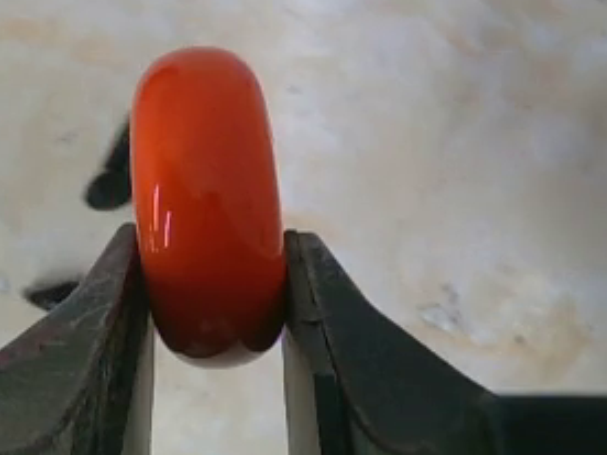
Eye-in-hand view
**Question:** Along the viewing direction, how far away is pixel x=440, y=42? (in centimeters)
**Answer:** 20.0 cm.

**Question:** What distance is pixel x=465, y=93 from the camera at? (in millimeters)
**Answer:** 199 mm.

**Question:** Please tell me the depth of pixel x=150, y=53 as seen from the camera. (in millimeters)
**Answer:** 251 mm.

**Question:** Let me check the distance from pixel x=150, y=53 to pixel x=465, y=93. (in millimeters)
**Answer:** 100 mm.

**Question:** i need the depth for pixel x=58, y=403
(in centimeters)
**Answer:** 7.7 cm.

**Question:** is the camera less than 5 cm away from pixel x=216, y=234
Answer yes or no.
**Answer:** No.

